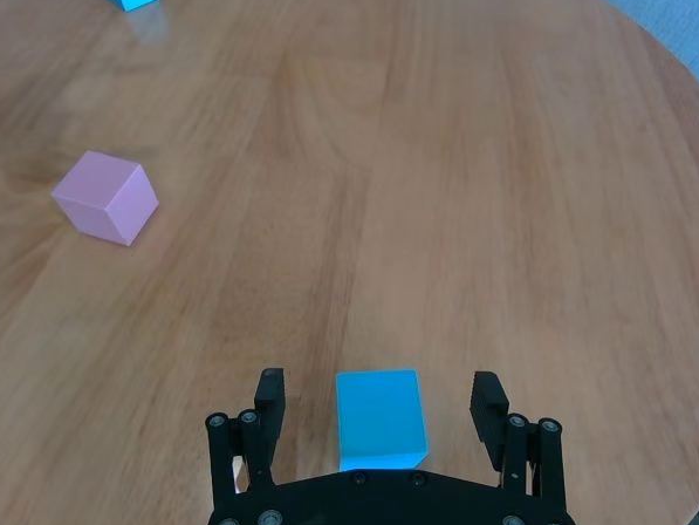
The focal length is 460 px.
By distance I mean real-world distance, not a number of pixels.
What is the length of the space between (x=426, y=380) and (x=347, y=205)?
104 millimetres

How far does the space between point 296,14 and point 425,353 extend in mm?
289

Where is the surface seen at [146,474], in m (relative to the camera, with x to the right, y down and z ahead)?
(-0.078, 0.082, 0.177)

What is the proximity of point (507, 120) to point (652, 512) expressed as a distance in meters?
0.226

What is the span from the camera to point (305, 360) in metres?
0.205

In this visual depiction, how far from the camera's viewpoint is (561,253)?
0.799 ft

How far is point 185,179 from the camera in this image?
26.0cm

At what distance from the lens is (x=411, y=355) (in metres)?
0.209

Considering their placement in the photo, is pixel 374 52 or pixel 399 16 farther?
pixel 399 16

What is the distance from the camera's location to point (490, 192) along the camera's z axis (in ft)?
0.869

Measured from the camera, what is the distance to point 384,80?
0.318 m

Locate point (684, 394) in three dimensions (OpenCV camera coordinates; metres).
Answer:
(0.148, 0.058, 0.204)

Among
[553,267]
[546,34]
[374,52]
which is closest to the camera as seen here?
[553,267]

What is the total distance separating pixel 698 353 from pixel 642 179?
111 mm

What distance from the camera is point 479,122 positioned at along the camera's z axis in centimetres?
29.8

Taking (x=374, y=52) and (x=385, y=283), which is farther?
(x=374, y=52)

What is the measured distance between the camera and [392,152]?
279mm

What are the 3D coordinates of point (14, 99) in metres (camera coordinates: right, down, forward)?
(-0.214, -0.104, 0.290)

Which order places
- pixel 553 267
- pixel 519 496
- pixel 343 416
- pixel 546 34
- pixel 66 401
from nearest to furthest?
pixel 519 496, pixel 343 416, pixel 66 401, pixel 553 267, pixel 546 34

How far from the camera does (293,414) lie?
192mm

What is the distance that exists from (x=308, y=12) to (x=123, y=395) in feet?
1.019

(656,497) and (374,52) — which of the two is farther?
(374,52)

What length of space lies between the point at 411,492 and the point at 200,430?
0.361ft
